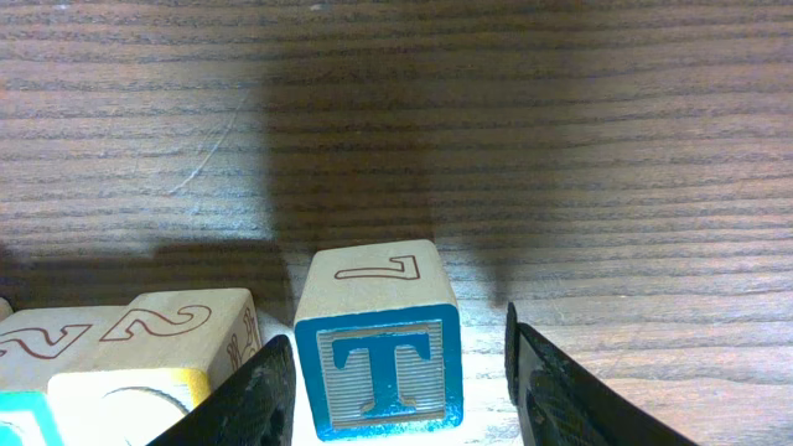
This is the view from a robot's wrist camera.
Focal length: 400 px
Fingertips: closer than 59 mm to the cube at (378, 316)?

yes

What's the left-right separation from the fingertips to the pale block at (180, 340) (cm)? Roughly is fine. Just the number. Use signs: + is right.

-4

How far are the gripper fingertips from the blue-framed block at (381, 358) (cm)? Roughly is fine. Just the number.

2

